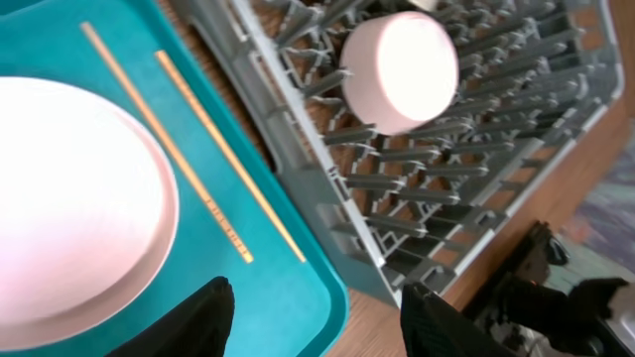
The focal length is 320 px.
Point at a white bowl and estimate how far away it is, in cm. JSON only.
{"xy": [400, 59], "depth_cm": 27.4}
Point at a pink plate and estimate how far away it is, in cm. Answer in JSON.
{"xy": [89, 193], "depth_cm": 25.0}
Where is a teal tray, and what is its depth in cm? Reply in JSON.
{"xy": [292, 297], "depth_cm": 33.5}
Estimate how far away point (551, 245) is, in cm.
51.6
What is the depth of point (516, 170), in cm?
40.1
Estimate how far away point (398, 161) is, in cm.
34.8
